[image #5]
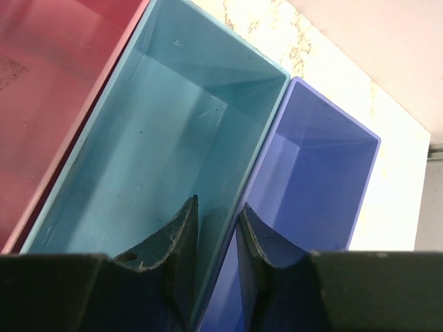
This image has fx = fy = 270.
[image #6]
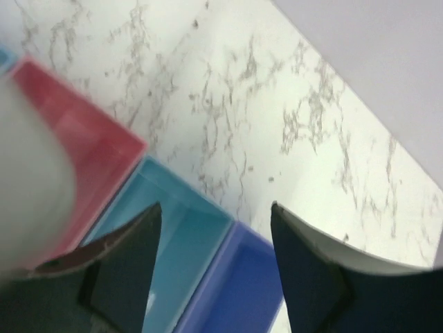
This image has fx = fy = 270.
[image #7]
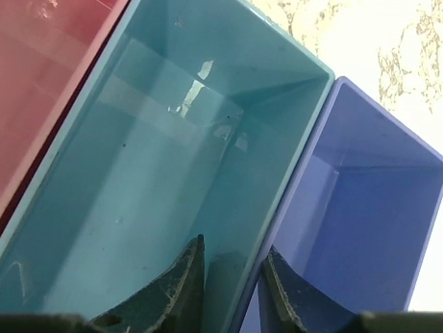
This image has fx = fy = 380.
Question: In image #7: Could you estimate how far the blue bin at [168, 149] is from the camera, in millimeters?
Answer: 176 mm

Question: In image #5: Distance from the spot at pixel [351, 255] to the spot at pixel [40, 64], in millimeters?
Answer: 199 mm

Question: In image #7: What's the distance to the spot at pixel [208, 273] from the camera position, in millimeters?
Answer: 138 mm

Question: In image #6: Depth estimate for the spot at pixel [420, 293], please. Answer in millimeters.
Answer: 39 mm

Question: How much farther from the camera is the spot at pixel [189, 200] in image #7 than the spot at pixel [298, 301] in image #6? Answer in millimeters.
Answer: 91 mm

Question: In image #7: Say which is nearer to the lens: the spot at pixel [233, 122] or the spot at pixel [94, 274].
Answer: the spot at pixel [94, 274]

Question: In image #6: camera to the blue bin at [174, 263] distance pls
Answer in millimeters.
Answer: 212 mm

